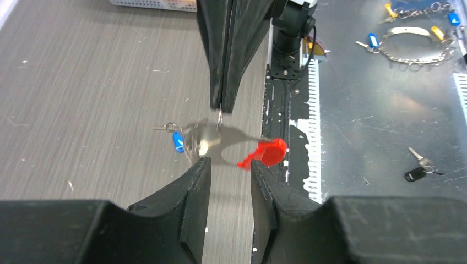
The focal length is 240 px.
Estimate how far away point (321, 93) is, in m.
0.561
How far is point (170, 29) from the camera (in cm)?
62.8
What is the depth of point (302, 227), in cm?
4.7
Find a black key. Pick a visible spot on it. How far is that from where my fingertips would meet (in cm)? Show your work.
Where the fingertips would meet: at (229, 162), depth ≈ 14.9 cm
Black key: at (417, 173), depth ≈ 48.5 cm
Ahead = object depth − fingertip depth = 48.5 − 14.9 = 33.6 cm
Right of the fingertips ≈ 38.3 cm
Down from the fingertips ≈ 6.5 cm
Straight-line distance = √(ahead² + right² + down²) = √(33.6² + 38.3² + 6.5²) = 51.4 cm
